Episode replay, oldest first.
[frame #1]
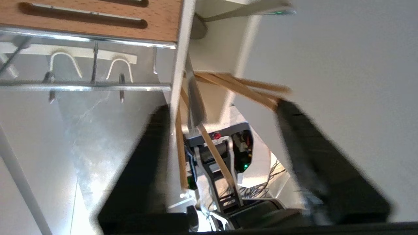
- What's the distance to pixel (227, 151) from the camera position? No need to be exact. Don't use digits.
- Eighty-nine centimetres.
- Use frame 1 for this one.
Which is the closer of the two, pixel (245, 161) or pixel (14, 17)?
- Pixel (14, 17).
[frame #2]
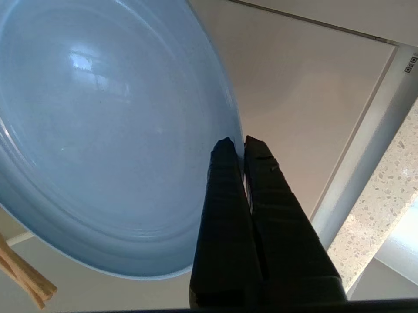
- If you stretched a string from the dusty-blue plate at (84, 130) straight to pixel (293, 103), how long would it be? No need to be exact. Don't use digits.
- Twenty centimetres.
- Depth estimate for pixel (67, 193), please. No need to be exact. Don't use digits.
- Twenty-one centimetres.
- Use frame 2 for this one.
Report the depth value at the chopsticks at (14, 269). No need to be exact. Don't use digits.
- Twenty-seven centimetres.
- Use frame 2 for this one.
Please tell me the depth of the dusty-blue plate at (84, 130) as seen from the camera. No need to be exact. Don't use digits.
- Nineteen centimetres.
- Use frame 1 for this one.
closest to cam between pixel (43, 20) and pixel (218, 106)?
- Pixel (43, 20).
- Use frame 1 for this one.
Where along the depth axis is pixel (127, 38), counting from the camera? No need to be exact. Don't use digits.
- Twenty centimetres.
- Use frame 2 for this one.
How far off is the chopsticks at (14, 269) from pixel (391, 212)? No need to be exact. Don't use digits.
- Thirty-four centimetres.
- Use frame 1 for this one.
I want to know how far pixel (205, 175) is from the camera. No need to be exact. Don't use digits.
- Eighty-seven centimetres.
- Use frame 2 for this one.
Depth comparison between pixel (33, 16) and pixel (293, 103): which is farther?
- Pixel (293, 103).
